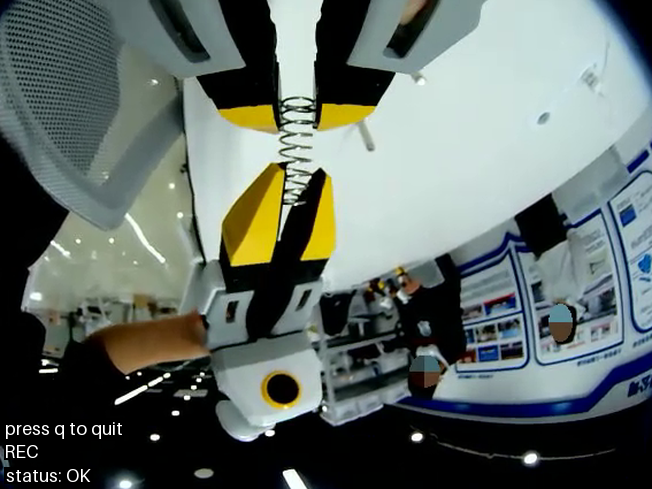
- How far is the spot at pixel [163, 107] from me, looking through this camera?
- 22.0 centimetres
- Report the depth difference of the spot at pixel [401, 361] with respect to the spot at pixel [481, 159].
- 252.2 centimetres
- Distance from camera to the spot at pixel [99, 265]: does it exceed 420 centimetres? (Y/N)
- N
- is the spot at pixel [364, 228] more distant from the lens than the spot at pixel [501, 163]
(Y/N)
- Y
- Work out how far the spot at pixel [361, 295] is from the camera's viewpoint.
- 244.1 centimetres
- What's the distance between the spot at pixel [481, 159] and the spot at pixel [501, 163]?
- 8.4 centimetres
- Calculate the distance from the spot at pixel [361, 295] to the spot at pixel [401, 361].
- 137.3 centimetres
